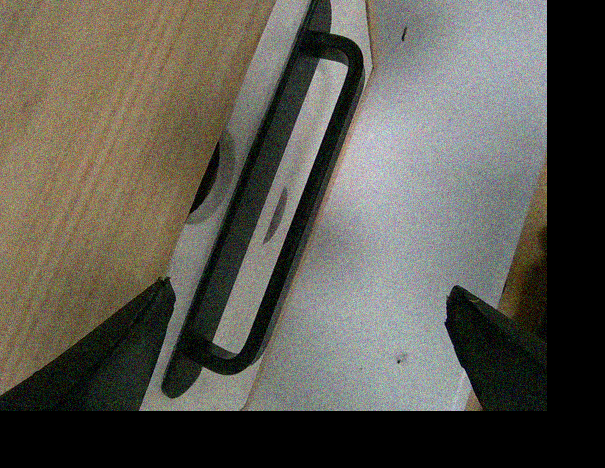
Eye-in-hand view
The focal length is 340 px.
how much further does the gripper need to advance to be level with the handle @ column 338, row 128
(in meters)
0.077

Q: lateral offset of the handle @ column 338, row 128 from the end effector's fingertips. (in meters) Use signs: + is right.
+0.021

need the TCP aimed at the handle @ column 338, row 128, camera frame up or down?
up

